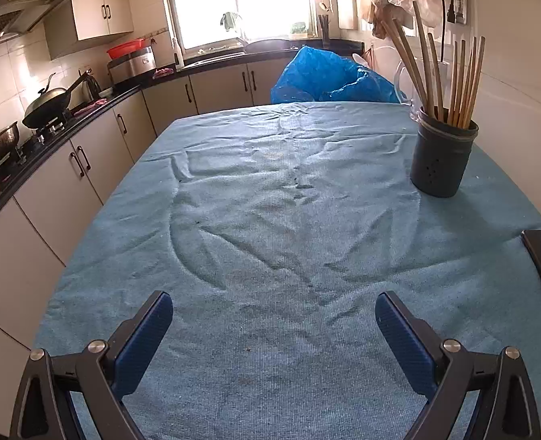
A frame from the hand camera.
the surface at (117, 51) vs the surface at (197, 385), which is further away
1. the surface at (197, 385)
2. the surface at (117, 51)
Answer:
2. the surface at (117, 51)
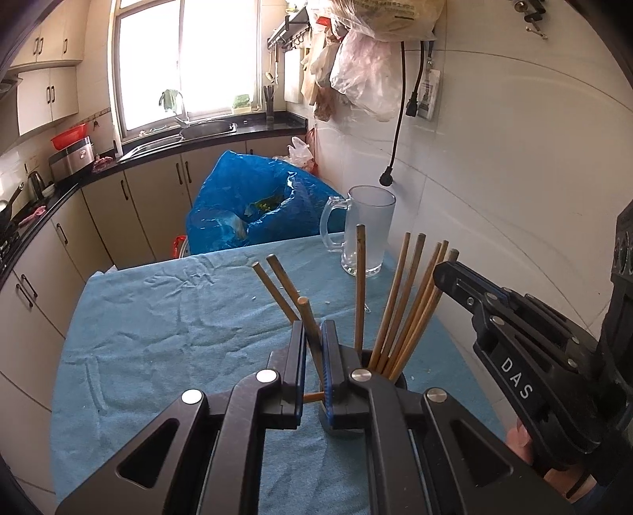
the surface at (118, 168) vs the surface at (199, 113), which is further away
1. the surface at (118, 168)
2. the surface at (199, 113)
Answer:
2. the surface at (199, 113)
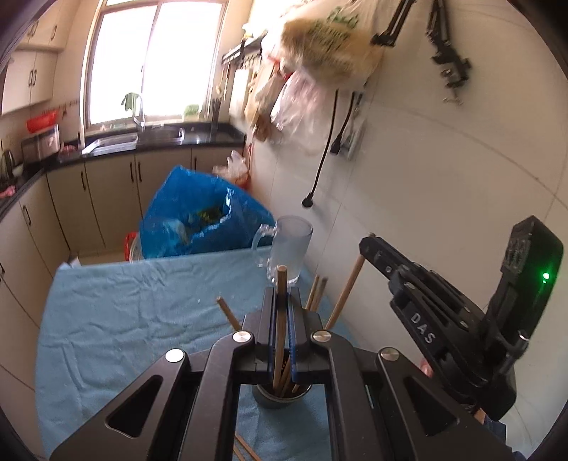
the surface at (202, 97) vs the surface at (251, 422), which is further away
1. the surface at (202, 97)
2. the surface at (251, 422)
Answer:
1. the surface at (202, 97)
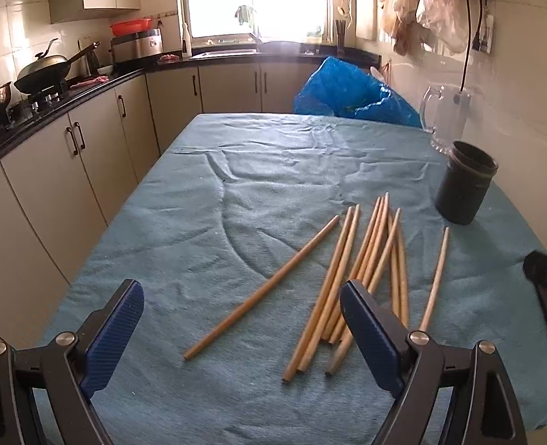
the surface at (221, 51) vs the surface at (71, 301), which is further away
1. the surface at (71, 301)
2. the surface at (221, 51)
Answer:
2. the surface at (221, 51)
